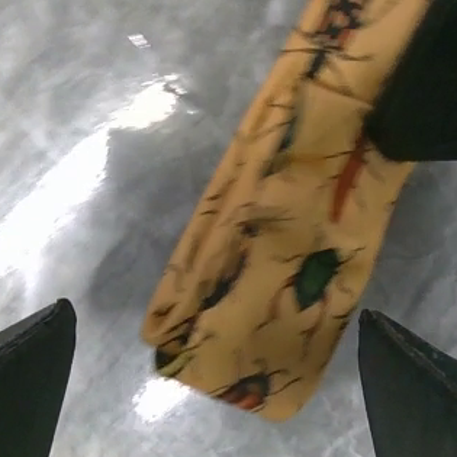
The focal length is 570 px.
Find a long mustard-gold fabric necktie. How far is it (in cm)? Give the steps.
Position in the image: (263, 282)
Opposite edges: (251, 105), (404, 179)
Span in the image = sqrt((404 - 251)**2 + (179 - 105)**2) = 170 px
True span ~ 4.2 cm
Distance from the camera = focal length * true span / span in the image = 570 * 4.2 / 170 = 14.1 cm
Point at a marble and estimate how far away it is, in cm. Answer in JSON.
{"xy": [15, 81], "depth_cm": 14.7}
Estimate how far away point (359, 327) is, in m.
0.156
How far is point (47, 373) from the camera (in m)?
0.129
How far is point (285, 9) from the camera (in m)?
0.140
